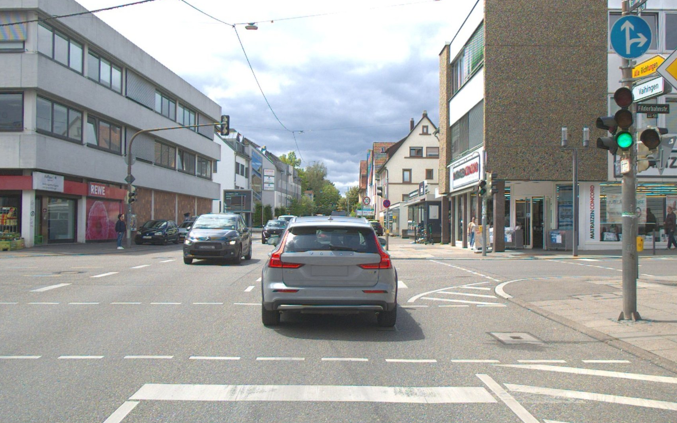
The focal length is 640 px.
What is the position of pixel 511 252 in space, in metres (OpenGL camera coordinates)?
(7.08, -1.59, -26.23)

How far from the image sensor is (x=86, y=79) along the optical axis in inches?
1422

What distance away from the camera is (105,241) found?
38541 mm

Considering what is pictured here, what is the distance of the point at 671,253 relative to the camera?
24079mm

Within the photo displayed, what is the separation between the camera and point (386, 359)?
22.9 ft

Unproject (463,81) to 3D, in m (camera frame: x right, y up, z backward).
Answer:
(6.55, 6.49, -33.57)

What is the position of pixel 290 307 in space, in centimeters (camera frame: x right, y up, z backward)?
(-59, -111, -779)

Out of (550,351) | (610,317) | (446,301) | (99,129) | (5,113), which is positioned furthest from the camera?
(99,129)

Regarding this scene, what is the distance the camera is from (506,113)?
86.6 feet

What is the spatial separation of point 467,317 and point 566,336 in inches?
72.2

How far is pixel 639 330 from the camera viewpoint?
8.31 metres

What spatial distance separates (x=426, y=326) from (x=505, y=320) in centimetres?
128

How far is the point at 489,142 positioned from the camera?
26365 millimetres

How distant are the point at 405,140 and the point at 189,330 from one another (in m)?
68.8

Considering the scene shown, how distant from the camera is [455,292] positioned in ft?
41.8

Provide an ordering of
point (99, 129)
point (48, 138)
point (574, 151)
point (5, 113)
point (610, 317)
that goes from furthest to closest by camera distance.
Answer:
point (99, 129), point (5, 113), point (48, 138), point (574, 151), point (610, 317)

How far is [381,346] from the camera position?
24.6ft

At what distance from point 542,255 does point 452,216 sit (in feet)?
39.6

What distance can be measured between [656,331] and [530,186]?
69.4 feet

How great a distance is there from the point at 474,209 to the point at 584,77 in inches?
357

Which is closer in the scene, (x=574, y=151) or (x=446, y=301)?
(x=446, y=301)

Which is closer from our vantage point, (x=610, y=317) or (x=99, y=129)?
(x=610, y=317)

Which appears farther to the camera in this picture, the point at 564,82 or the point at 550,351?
the point at 564,82
